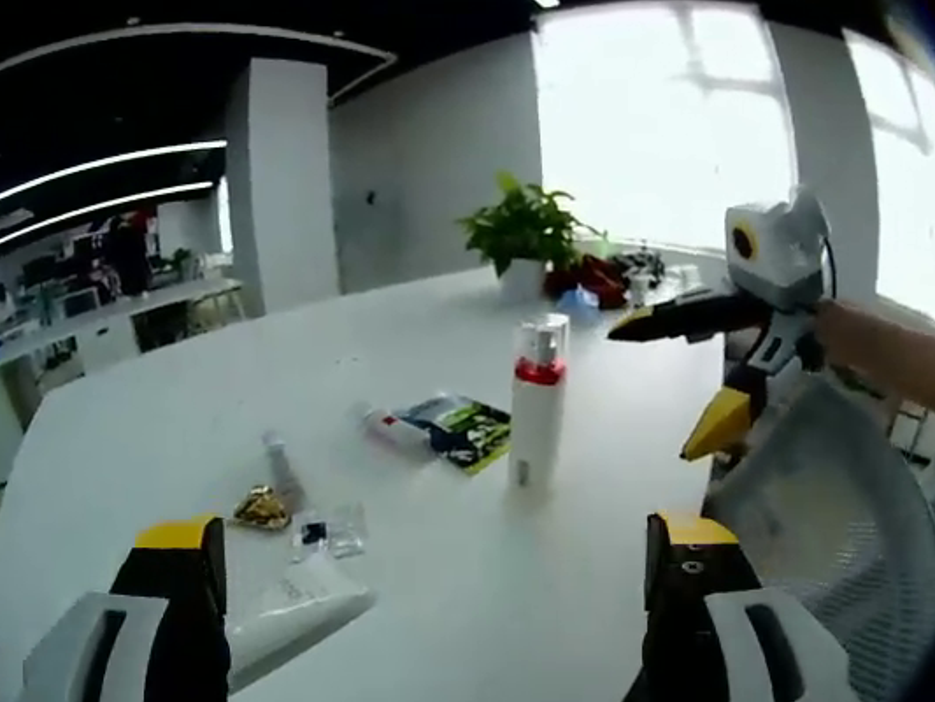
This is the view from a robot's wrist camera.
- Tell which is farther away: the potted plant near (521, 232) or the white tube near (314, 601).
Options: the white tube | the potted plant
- the potted plant
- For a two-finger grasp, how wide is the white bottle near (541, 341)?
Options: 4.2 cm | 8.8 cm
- 4.2 cm
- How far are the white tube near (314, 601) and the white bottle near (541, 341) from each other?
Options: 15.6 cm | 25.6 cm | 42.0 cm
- 25.6 cm
